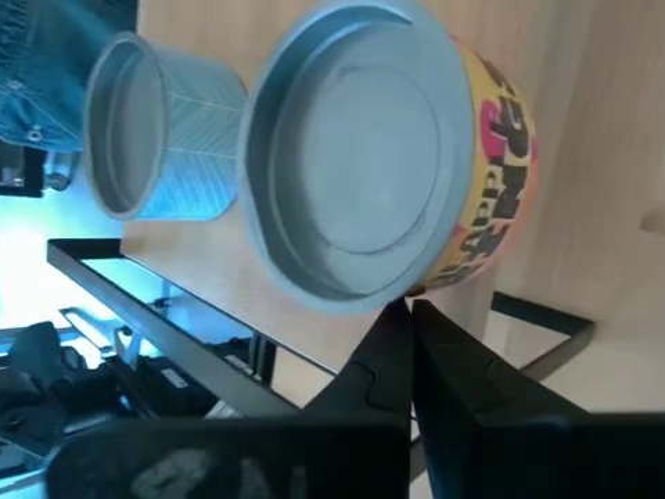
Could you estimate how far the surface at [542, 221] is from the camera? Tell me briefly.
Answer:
The camera is separated from the surface at [542, 221] by 231 millimetres.
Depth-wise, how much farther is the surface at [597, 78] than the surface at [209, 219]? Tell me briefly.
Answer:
With the surface at [209, 219] set to zero depth, the surface at [597, 78] sits at 28 millimetres.
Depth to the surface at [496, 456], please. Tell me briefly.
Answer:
The estimated depth of the surface at [496, 456] from the camera is 53 millimetres.
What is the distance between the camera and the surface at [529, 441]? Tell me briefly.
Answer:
Relative to the camera, the surface at [529, 441] sits at a depth of 44 millimetres.
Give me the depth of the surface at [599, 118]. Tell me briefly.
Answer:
The surface at [599, 118] is at a depth of 209 millimetres.
